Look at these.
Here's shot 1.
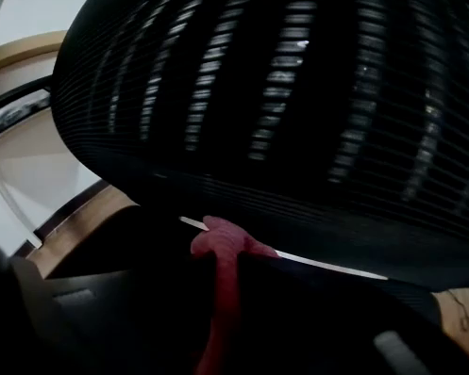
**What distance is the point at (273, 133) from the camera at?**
Approximately 0.048m.

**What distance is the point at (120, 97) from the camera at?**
Approximately 0.056m.

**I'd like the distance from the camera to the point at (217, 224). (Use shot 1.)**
Approximately 0.122m.

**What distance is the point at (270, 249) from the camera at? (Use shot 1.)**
Approximately 0.120m.

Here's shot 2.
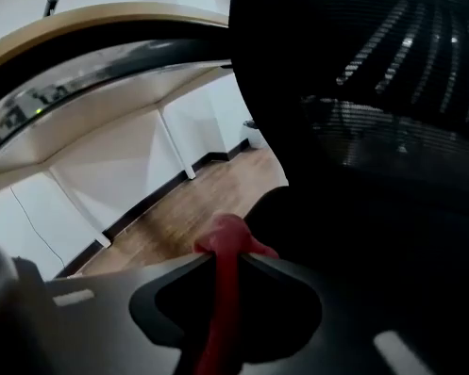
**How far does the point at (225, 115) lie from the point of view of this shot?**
Approximately 1.243m.

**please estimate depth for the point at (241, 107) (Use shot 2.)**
Approximately 1.377m.

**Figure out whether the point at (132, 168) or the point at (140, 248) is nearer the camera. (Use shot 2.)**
The point at (140, 248).

